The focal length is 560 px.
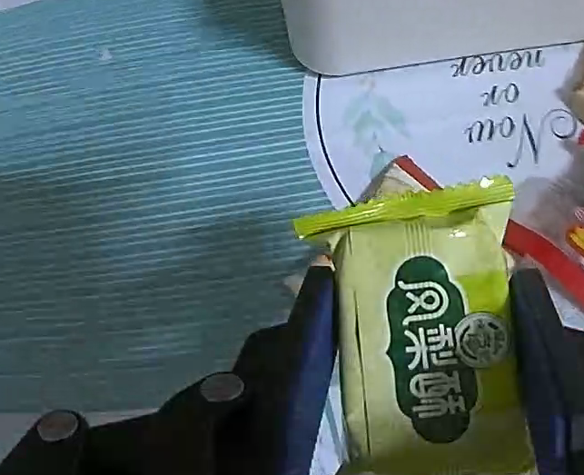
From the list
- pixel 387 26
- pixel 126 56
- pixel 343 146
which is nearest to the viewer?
pixel 387 26

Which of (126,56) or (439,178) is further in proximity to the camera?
(126,56)

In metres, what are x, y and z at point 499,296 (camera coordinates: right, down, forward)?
(0.041, 0.013, 0.105)

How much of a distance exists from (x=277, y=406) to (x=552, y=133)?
0.724 ft

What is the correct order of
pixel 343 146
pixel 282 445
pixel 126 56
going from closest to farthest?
pixel 282 445, pixel 343 146, pixel 126 56

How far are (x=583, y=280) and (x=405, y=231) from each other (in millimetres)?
122

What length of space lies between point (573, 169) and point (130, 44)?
23.7cm

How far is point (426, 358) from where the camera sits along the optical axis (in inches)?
4.03

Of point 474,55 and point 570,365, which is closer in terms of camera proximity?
point 570,365

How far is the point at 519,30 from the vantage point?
24.0 cm

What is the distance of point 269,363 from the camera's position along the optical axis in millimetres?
90

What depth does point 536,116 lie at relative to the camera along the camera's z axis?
24.9 cm

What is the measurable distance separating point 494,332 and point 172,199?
0.179 m

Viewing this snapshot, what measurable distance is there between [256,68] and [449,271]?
0.624 ft

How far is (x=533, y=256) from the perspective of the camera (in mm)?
207

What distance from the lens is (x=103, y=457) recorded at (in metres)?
0.077

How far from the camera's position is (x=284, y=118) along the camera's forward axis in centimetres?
25.9

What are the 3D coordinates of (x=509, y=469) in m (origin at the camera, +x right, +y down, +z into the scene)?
(0.038, 0.045, 0.093)

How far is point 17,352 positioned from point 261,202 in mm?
136

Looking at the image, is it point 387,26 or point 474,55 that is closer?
point 387,26

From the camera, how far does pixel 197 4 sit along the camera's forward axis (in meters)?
0.286

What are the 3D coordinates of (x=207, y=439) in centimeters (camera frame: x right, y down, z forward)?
(-1.3, 2.8, 7.4)

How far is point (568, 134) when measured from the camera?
0.244 m
